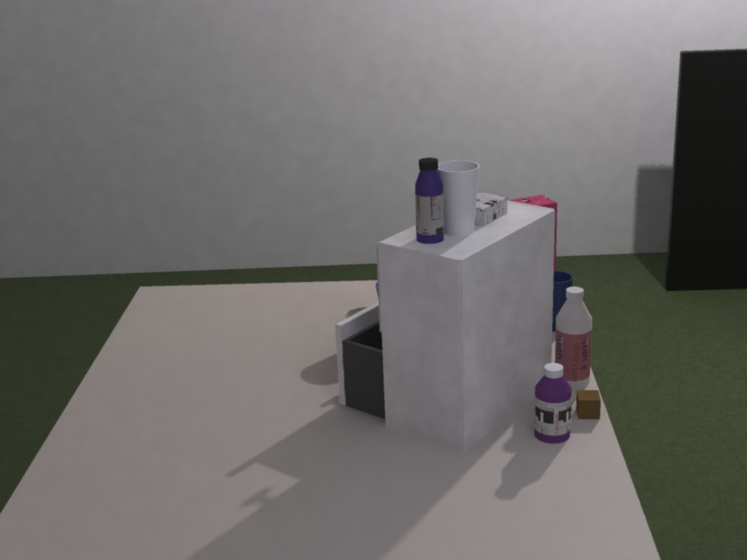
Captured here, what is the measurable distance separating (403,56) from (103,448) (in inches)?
119.83

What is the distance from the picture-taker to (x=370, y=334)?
6.206ft

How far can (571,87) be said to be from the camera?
4.57 m

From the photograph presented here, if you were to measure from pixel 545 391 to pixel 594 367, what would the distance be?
2142 mm

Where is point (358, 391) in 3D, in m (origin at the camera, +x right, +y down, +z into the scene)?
(-0.026, 0.192, 1.856)

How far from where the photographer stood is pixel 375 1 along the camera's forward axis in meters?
4.44

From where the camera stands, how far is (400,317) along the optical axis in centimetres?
172.6

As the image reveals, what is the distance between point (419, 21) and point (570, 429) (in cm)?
301.4

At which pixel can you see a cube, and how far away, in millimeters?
(588, 404), 1810 millimeters

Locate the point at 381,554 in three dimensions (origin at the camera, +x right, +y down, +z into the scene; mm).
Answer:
(12, 381, 1491)

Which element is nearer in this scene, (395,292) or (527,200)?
(395,292)

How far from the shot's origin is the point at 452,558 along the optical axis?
1477mm

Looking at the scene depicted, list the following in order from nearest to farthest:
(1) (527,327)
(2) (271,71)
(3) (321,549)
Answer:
(3) (321,549) → (1) (527,327) → (2) (271,71)

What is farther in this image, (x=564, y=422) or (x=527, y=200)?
(x=527, y=200)

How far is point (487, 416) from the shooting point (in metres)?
1.78

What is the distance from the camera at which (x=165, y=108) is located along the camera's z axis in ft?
15.08

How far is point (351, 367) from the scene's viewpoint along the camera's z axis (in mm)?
1849

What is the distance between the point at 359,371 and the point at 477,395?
0.22 m
